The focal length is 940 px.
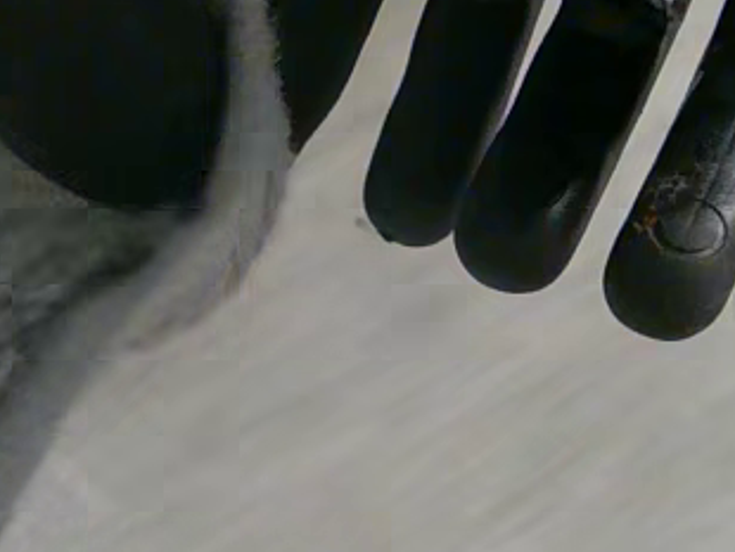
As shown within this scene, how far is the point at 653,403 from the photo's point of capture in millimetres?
552

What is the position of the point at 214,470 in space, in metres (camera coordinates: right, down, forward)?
(-0.091, 0.116, 0.554)

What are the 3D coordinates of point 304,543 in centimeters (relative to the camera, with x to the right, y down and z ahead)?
(-3.7, 15.8, 54.4)

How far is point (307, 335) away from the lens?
56.9 cm

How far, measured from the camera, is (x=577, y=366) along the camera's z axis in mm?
559

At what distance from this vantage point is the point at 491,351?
56.2 centimetres

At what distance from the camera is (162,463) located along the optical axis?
55.7cm

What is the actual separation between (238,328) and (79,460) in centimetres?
12.4

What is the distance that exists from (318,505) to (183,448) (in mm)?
88

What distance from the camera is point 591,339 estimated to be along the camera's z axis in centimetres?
56.1

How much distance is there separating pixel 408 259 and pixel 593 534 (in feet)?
0.646

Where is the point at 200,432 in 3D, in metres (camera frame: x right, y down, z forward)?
(-0.100, 0.094, 0.559)

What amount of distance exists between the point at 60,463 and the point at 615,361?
33.9 cm

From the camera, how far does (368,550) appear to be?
54.2 centimetres

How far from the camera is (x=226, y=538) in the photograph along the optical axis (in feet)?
1.792

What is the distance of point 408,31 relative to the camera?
1.985 feet
